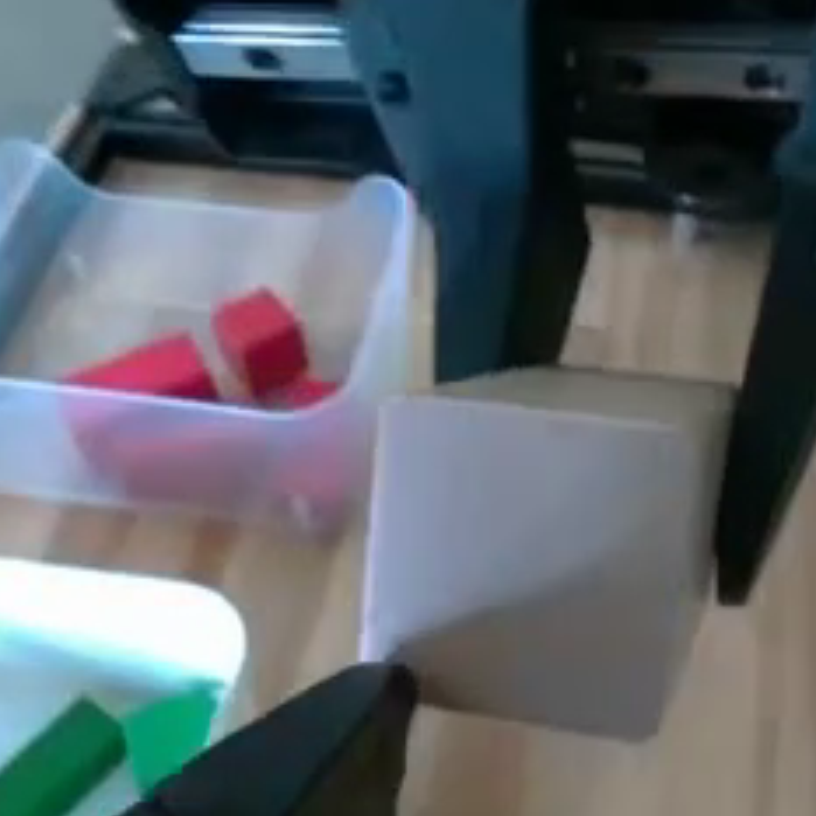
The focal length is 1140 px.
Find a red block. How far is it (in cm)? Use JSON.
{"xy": [253, 320], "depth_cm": 48.6}
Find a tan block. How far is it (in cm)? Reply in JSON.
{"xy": [541, 513], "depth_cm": 10.9}
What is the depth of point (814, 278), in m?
0.15
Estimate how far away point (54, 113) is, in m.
2.16
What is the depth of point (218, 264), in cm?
55.2
